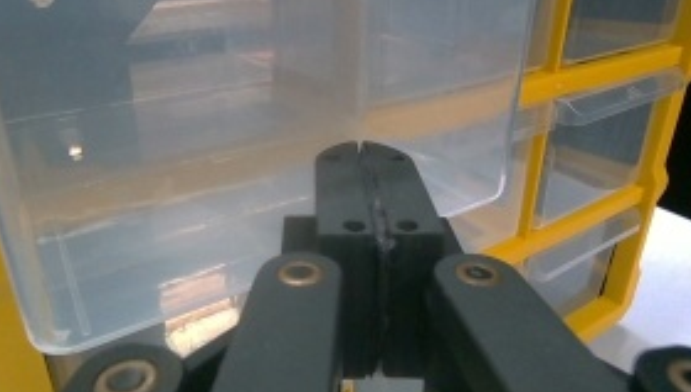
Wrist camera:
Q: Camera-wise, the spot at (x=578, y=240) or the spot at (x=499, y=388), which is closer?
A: The spot at (x=499, y=388)
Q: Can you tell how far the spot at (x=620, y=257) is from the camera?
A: 40.5cm
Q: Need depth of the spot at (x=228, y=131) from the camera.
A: 13.6cm
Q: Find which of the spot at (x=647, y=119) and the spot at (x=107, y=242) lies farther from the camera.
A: The spot at (x=647, y=119)
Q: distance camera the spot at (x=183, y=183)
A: 13.2cm
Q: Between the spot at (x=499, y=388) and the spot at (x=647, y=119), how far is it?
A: 35.2cm
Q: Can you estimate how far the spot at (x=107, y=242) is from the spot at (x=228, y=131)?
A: 4.0cm
